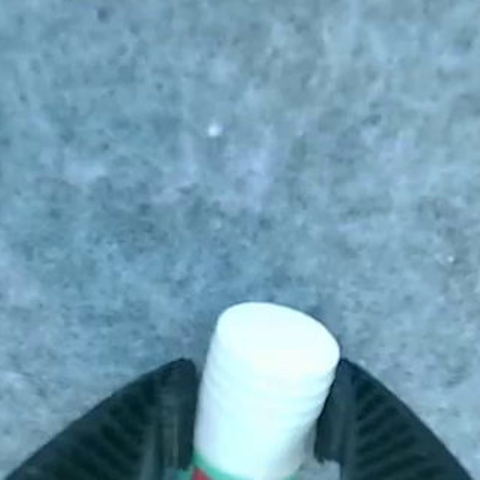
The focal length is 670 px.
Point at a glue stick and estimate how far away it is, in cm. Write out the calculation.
Location: (271, 357)
Endpoints: (193, 452), (294, 478)
Apparent size = sqrt((294 - 193)^2 + (478 - 452)^2) = 104 px
Physical size ≈ 1.8 cm
Distance = focal length * physical size / apparent size = 670 * 1.8 / 104 = 11.6 cm
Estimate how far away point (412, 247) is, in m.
0.125
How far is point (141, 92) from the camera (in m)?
0.117
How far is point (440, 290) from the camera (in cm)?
12.8
